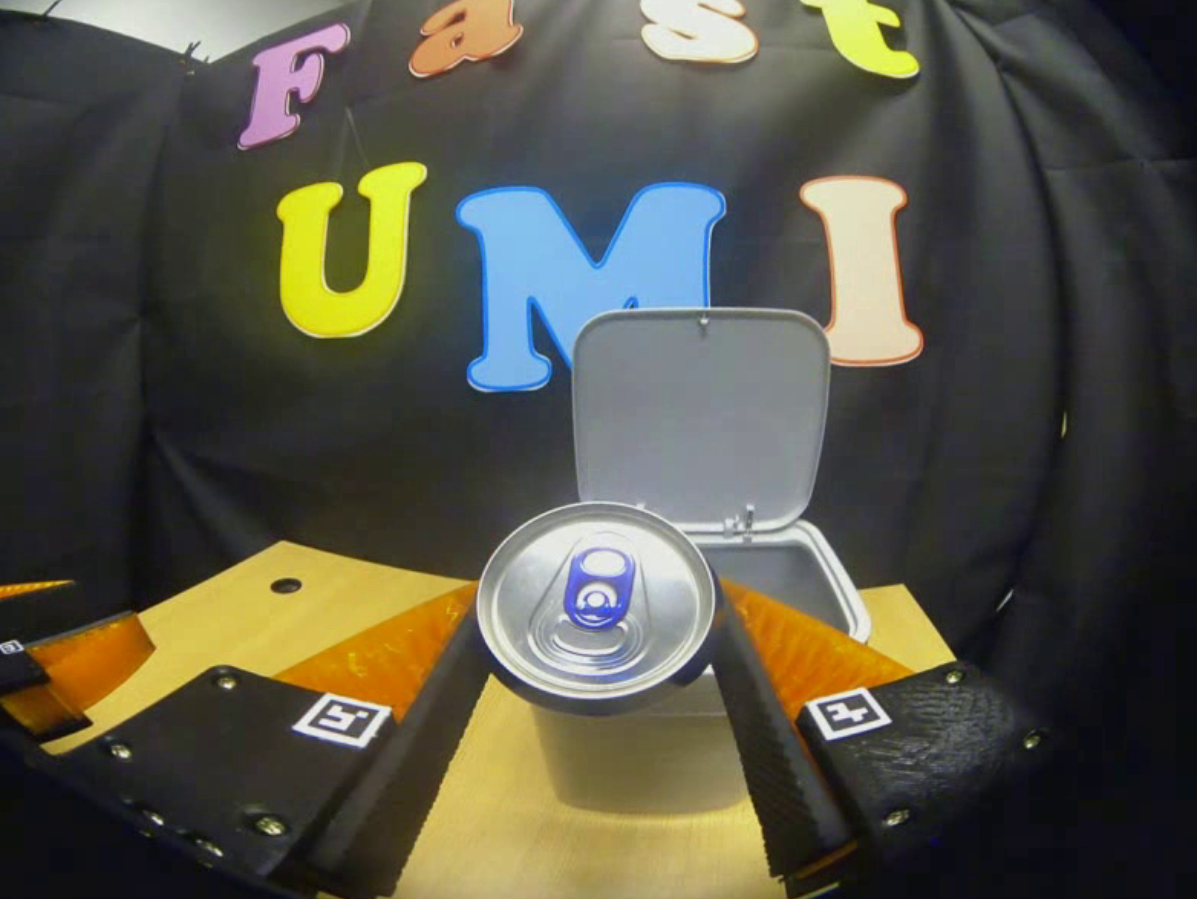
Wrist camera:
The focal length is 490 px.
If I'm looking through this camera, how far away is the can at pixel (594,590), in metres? 0.115 metres
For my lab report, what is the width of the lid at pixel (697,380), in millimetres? 197 millimetres
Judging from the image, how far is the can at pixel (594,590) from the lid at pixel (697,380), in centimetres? 25.7 centimetres
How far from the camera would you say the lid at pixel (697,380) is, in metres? 0.354 metres
